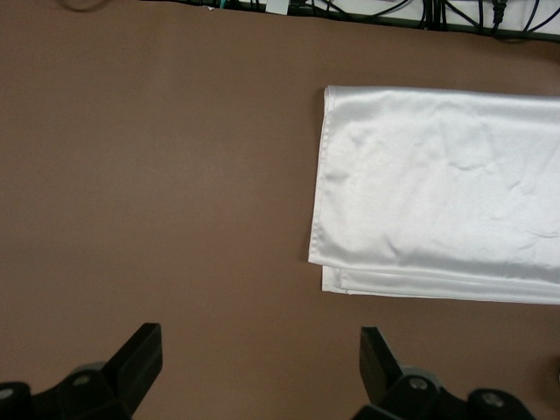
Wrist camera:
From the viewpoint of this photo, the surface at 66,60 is 601 millimetres away.
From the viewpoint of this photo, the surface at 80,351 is 611 millimetres away.
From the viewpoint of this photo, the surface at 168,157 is 601 millimetres away.
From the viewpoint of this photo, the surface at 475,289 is 585 millimetres away.
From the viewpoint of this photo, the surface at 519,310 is 591 millimetres away.
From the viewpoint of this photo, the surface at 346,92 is 571 millimetres away.
